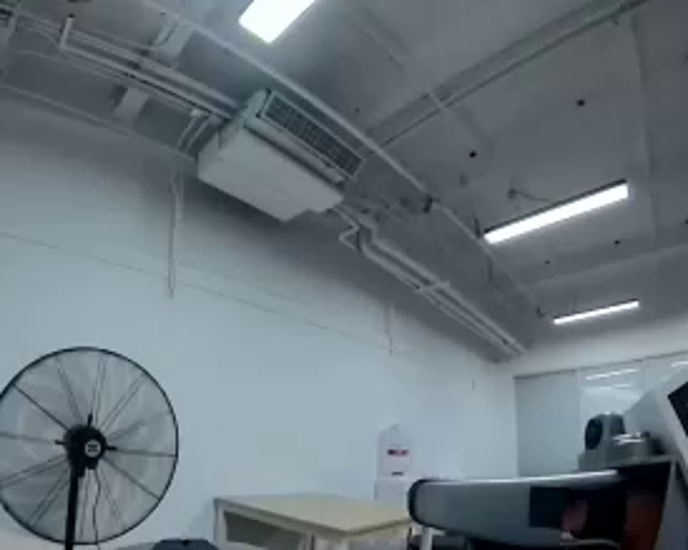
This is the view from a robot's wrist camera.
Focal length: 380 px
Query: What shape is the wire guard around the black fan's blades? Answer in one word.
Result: Round
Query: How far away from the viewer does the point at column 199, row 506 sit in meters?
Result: 1.98
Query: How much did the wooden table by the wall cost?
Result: I can't tell what the table cost from a photo.
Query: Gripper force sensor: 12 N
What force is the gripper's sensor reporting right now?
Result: The gripper's force sensor is reporting 12 N.
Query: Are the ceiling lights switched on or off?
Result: The ceiling lights are switched on.
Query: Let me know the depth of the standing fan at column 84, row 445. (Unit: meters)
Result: 1.09
